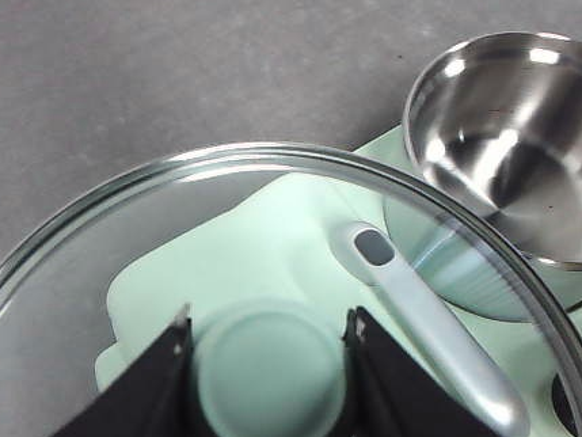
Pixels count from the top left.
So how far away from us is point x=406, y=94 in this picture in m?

approximately 0.538m

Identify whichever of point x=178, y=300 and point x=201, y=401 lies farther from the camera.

point x=178, y=300

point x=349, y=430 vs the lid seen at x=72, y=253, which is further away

the lid seen at x=72, y=253

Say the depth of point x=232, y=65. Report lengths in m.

approximately 0.552m

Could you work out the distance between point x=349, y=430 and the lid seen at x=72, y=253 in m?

approximately 0.094m

